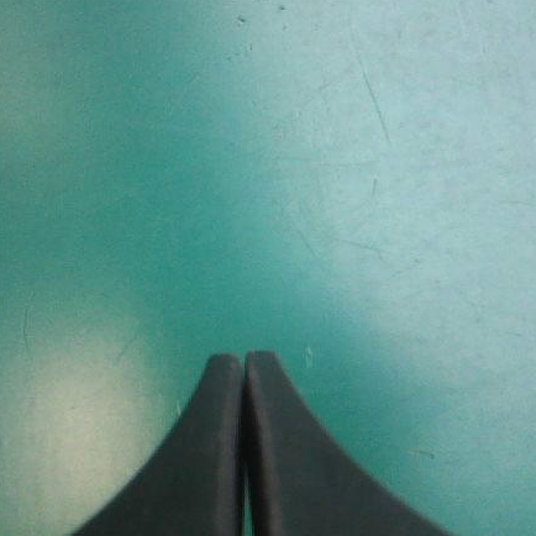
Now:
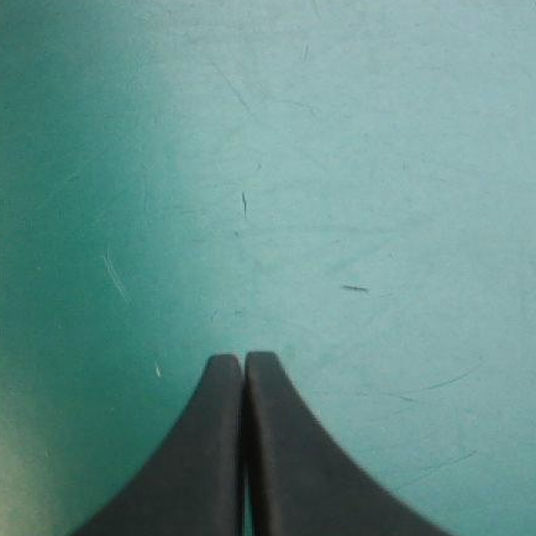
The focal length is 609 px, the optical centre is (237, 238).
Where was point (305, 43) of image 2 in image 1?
[372, 183]
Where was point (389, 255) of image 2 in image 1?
[457, 419]
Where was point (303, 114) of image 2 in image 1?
[369, 263]
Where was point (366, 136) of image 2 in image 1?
[435, 288]
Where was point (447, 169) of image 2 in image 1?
[524, 326]
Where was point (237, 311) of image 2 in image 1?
hidden
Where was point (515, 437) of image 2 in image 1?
out of view
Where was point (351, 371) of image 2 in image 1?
out of view
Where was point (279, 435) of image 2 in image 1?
on the gripper
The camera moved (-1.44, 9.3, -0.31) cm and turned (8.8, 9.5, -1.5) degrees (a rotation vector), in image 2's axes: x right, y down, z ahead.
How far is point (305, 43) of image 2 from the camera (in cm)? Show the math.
In image 1: (372, 183)
Lens distortion: small
With the camera's turn undone = (372, 183) rotated by (-8.8, -9.5, 1.5) degrees = (269, 279)
Parallax in y = 279 - 43 = 236 px
Pixels from centre = 279 - 238 = 41 px
Depth = (focal length × move down - pixels from centre × move ahead) / parallax = (609 × 9.3 - 41 × (-0.31)) / 236 = (5663.7 - (-12.71)) / 236 = 5676.41 / 236 = 24.1 cm
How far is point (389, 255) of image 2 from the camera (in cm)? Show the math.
In image 1: (457, 419)
Lens distortion: small
With the camera's turn undone = (457, 419) rotated by (-8.8, -9.5, 1.5) degrees = (352, 520)
Parallax in y = 520 - 255 = 265 px
Pixels from centre = 520 - 238 = 282 px
Depth = (focal length × move down - pixels from centre × move ahead) / parallax = (609 × 9.3 - 282 × (-0.31)) / 265 = (5663.7 - (-87.42)) / 265 = 5751.12 / 265 = 21.7 cm
